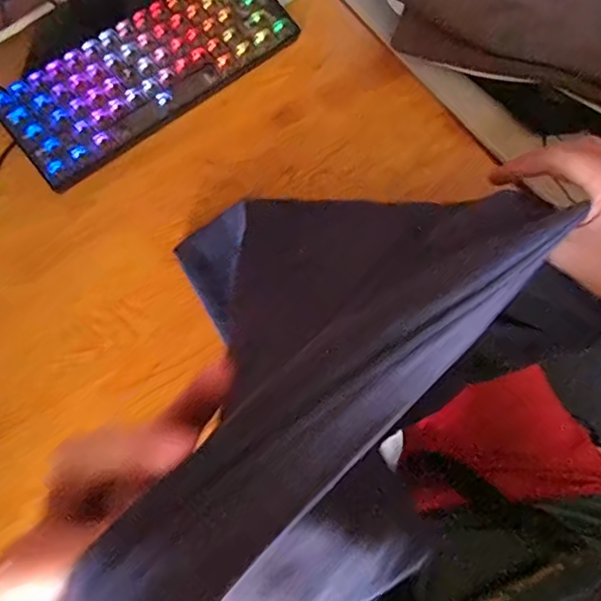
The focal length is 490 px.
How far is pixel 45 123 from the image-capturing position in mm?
443

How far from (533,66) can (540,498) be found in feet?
1.361

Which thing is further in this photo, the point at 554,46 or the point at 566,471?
the point at 566,471

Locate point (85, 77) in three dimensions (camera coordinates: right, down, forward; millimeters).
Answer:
(-202, -210, 458)

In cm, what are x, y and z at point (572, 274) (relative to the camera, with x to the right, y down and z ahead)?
(18.2, -1.8, 33.5)

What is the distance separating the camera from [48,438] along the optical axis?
1.248ft

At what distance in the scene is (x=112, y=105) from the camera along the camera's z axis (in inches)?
18.12

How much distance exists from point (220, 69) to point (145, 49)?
7.4cm

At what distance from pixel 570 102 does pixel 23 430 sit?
1.767 feet

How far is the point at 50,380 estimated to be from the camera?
39.6cm

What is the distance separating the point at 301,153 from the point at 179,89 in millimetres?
133

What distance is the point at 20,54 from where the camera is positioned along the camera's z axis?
480 millimetres

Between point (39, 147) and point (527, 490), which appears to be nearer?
point (39, 147)

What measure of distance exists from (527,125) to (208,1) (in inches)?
13.20

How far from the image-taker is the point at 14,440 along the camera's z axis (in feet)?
1.247

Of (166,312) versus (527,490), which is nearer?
(166,312)

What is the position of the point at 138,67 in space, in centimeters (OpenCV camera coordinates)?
(-15.6, -22.4, 46.9)

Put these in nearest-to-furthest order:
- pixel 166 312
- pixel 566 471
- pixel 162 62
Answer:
pixel 166 312 → pixel 162 62 → pixel 566 471

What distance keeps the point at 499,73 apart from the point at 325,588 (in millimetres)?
448

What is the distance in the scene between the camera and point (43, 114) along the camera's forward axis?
443 millimetres

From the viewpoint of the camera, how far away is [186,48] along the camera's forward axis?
0.475 meters

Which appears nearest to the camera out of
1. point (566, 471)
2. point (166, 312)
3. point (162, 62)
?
point (166, 312)

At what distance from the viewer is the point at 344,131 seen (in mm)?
486
